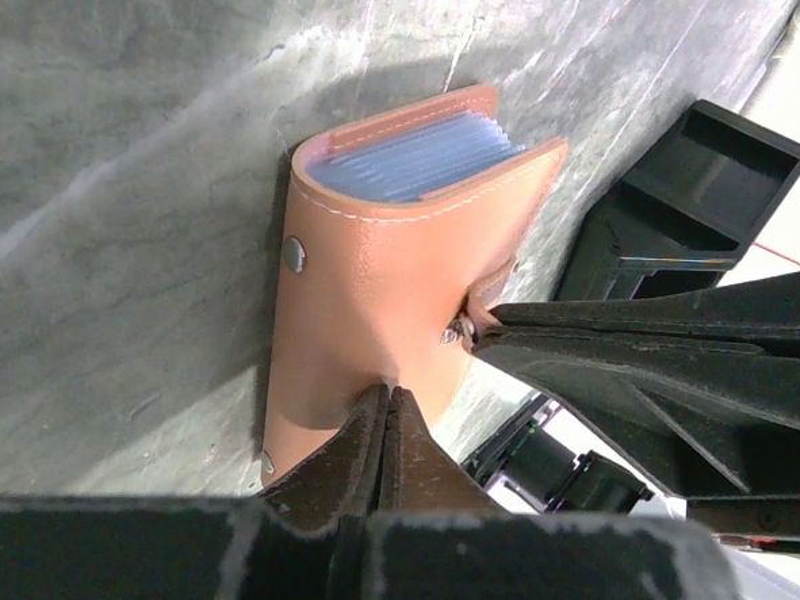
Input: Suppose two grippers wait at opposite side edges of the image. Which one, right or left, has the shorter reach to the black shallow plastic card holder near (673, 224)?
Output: right
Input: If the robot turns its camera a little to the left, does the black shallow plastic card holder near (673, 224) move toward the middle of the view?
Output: no
